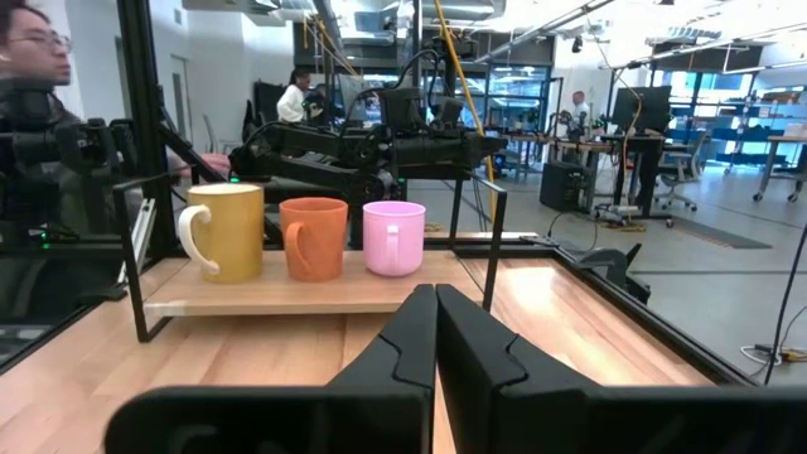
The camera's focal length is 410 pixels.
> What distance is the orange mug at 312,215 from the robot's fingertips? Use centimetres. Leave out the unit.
41
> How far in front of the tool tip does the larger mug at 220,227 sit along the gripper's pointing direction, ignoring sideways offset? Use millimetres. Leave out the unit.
367
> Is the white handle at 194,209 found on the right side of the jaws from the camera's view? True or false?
False.
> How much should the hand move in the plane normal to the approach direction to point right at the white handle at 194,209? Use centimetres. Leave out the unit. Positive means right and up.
[-25, -9]
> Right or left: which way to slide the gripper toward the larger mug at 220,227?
left
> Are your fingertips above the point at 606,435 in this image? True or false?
True.
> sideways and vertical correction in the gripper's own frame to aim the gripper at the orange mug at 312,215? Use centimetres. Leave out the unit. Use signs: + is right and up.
[-12, -10]
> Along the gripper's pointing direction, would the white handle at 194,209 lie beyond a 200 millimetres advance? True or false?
True.
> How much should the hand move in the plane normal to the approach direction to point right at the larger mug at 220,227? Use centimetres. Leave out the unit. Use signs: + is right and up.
[-23, -11]
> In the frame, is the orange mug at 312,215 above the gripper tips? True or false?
True.
